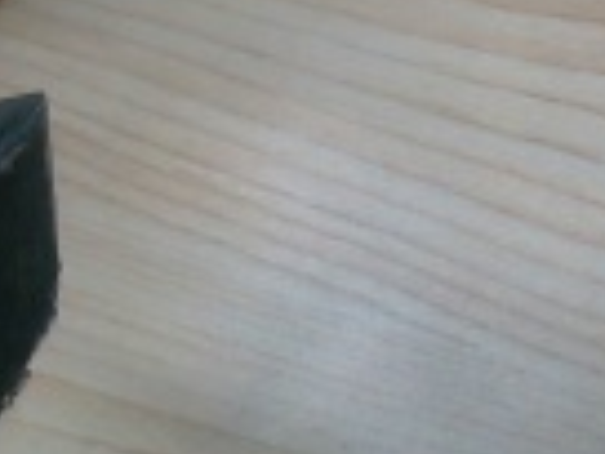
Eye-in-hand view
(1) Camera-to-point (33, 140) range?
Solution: 3.7 inches
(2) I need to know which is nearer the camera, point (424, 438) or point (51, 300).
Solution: point (51, 300)
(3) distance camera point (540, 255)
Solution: 5.7 inches
